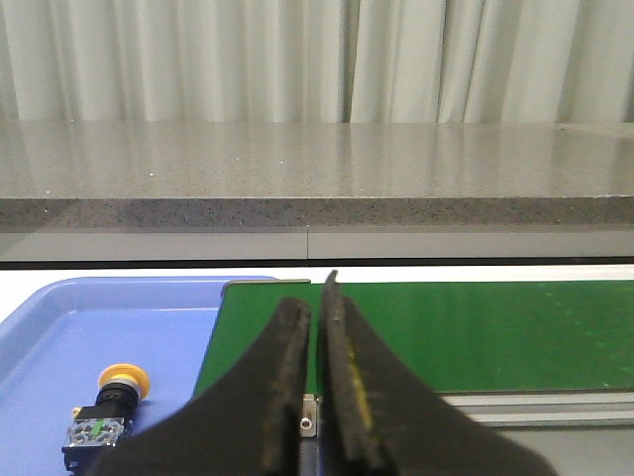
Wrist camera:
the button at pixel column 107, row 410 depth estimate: 34.8 cm
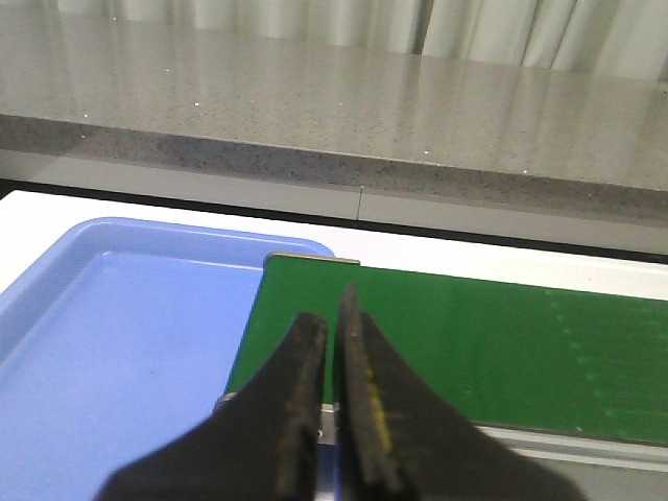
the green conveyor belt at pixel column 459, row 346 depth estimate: 35.5 cm
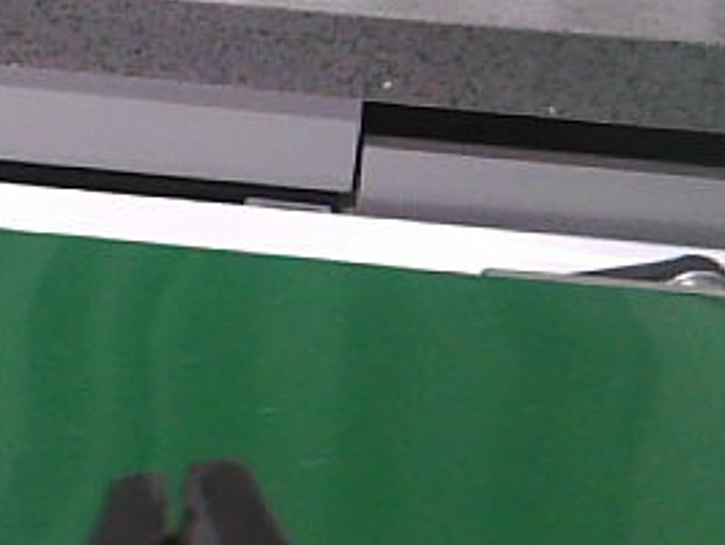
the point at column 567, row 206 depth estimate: 61.9 cm
